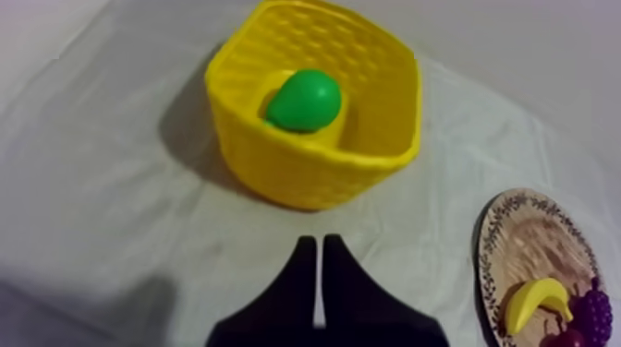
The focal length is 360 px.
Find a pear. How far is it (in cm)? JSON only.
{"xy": [305, 100], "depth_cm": 38.6}
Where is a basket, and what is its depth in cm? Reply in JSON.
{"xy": [305, 171], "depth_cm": 28.3}
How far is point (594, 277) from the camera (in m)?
0.44
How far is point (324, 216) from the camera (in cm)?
36.4
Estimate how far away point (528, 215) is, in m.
0.47
